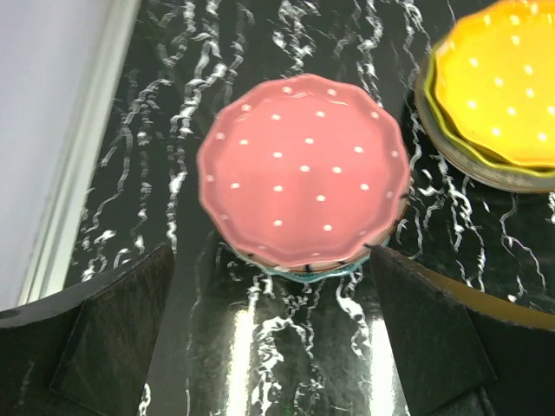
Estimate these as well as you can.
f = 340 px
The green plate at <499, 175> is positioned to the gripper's right.
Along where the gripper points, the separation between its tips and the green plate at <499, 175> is 15.7 cm.
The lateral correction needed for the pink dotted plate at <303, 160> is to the right.
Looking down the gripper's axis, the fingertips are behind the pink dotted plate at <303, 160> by 17.2 cm.
